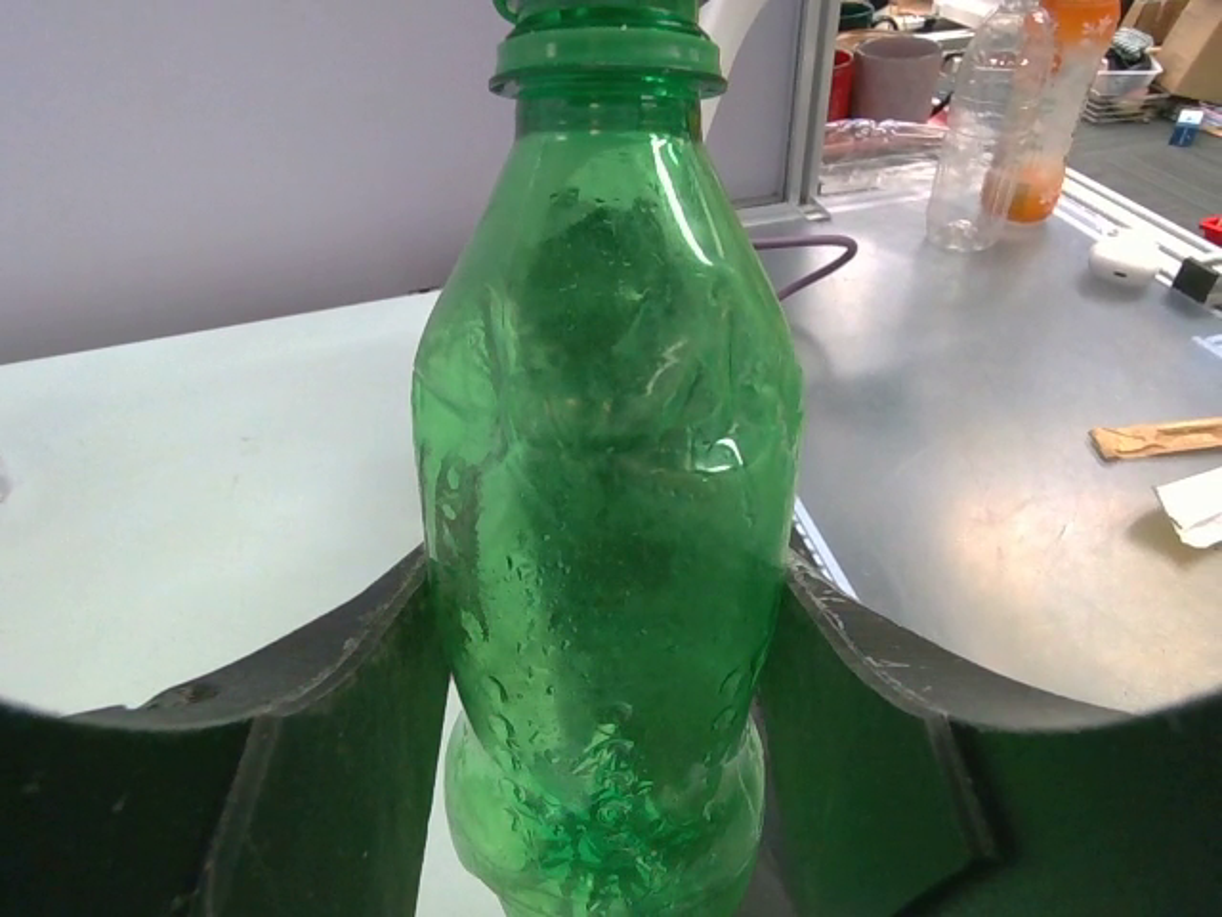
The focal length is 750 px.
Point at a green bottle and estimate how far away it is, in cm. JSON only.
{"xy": [608, 390], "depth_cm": 9.1}
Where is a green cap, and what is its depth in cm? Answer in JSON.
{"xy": [583, 37], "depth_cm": 9.0}
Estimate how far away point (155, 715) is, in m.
0.065
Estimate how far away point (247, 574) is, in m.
0.422
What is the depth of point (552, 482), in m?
0.095
